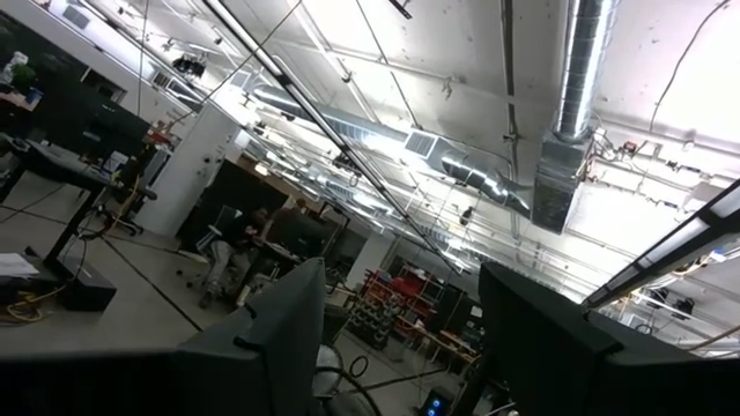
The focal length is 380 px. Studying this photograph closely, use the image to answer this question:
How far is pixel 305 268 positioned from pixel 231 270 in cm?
396.3

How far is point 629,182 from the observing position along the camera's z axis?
2208mm

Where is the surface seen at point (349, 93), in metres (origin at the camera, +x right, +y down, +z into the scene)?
(-0.224, -1.115, 3.533)

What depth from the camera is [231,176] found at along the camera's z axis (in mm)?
4075

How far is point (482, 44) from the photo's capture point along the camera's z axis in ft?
6.987

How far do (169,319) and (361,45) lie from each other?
8.257 ft

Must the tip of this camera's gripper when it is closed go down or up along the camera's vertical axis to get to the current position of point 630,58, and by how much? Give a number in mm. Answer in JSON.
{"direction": "up", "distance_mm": 719}

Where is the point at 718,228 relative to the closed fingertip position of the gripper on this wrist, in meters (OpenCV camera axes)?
(1.333, 0.048, 1.329)

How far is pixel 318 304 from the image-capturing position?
9.1cm

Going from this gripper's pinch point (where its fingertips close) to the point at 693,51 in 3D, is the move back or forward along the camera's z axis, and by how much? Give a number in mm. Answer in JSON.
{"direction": "forward", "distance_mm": 1416}

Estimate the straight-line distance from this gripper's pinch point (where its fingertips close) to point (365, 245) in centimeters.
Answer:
425.9

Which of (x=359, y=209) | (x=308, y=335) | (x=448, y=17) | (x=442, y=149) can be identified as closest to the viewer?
(x=308, y=335)

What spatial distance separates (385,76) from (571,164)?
1.541 metres

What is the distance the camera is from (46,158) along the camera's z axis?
2.113m

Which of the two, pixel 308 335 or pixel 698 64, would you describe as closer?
pixel 308 335

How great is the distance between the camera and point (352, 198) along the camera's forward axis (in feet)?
14.519

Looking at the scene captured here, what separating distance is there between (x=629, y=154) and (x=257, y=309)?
2.496 metres

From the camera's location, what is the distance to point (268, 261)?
3.724 meters

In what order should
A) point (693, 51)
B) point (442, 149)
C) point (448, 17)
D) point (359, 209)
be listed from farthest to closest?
1. point (359, 209)
2. point (442, 149)
3. point (448, 17)
4. point (693, 51)

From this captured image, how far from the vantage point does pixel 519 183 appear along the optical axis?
3.252 m

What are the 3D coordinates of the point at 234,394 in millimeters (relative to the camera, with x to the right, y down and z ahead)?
(-18, 24, 48)

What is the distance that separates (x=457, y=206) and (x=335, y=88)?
1.798 m

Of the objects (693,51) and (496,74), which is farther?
(496,74)

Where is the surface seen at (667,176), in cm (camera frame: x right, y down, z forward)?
(163.8, -19.3, 205.8)

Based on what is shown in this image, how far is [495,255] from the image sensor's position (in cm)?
411.3

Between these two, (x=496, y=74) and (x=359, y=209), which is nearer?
(x=496, y=74)

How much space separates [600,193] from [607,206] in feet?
0.480
